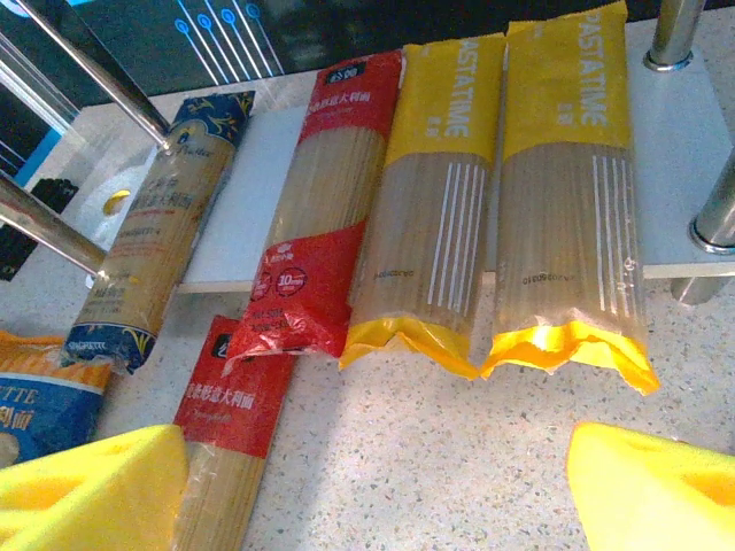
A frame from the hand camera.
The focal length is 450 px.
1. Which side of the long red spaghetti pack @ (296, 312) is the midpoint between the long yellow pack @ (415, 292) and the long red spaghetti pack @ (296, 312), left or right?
right
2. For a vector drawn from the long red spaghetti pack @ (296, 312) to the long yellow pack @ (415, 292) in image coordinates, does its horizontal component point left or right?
right
